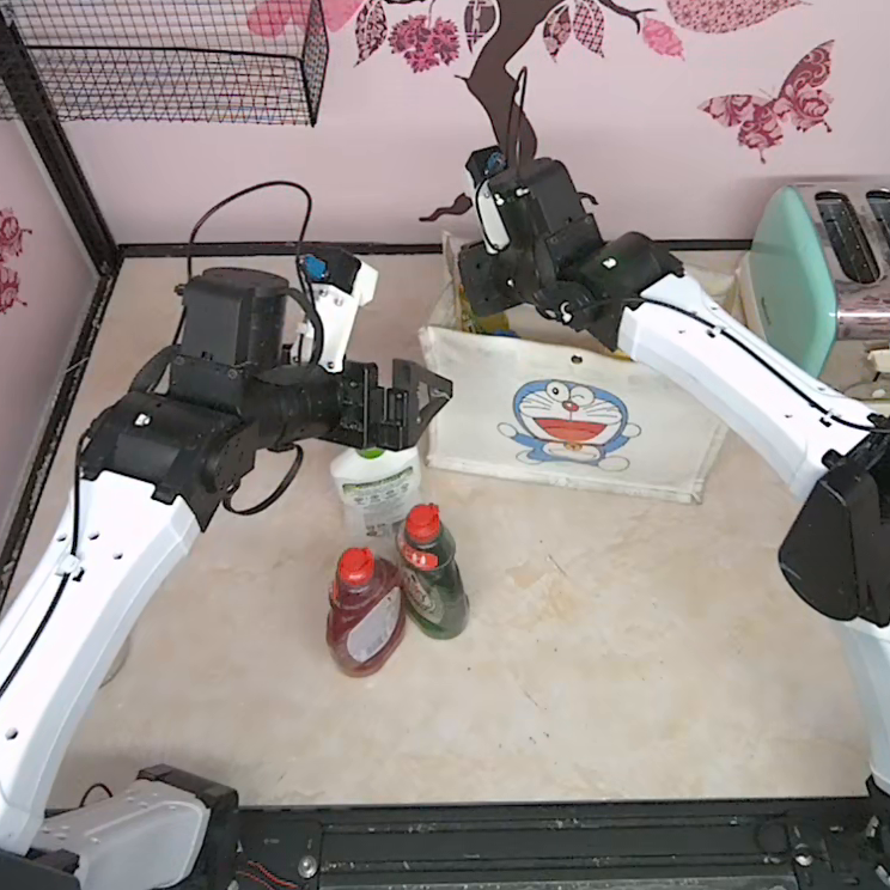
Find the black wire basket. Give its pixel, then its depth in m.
(224, 29), 0.972 m
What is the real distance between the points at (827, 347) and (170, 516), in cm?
72.7
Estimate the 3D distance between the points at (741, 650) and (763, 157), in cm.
66.2
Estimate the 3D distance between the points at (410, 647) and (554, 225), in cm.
47.0
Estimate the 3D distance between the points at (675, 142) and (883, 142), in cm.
28.5
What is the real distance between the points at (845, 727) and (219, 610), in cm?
63.1
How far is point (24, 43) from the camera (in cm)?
100.5
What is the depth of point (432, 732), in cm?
83.3
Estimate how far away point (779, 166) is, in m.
1.200
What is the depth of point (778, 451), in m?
0.569
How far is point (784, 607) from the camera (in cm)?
91.0
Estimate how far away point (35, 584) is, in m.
0.453
